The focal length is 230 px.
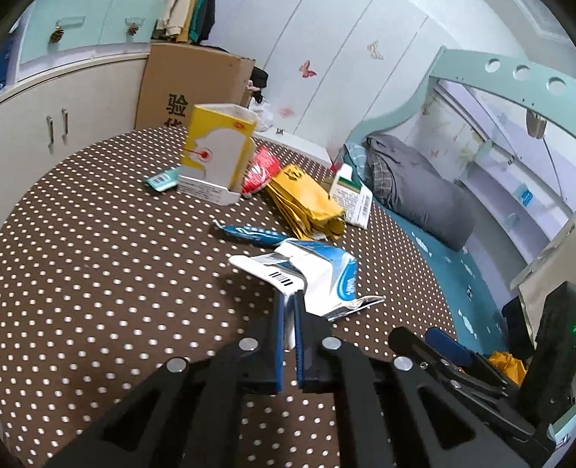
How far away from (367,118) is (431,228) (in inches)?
35.51

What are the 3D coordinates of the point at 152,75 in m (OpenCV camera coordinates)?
(-0.586, -0.697, 0.700)

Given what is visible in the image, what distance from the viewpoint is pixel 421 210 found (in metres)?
1.16

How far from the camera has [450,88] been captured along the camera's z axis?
115.2cm

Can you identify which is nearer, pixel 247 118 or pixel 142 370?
pixel 142 370

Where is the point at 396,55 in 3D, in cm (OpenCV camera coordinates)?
(75.9, -125.5, 112.2)

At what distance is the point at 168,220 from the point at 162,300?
8.0cm

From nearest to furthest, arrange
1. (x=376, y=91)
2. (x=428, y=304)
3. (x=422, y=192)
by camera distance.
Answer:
(x=428, y=304)
(x=422, y=192)
(x=376, y=91)

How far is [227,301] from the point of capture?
6.14 inches

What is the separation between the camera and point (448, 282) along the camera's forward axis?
941 mm

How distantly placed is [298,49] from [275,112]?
0.50 metres

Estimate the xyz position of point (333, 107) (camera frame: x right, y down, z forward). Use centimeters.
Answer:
(32.7, -90.0, 144.7)

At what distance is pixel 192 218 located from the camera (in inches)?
7.83

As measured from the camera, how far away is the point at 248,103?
3.950ft

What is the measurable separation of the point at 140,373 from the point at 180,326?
4.2cm

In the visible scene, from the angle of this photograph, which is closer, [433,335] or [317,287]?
[317,287]

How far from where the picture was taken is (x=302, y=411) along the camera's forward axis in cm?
11.6

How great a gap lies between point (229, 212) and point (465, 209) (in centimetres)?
152.6

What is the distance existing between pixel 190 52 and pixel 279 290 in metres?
1.01

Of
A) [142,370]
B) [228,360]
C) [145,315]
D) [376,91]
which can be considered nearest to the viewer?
[228,360]

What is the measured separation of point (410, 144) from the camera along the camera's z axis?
1555 millimetres

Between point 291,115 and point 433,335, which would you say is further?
point 291,115

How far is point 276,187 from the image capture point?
254mm
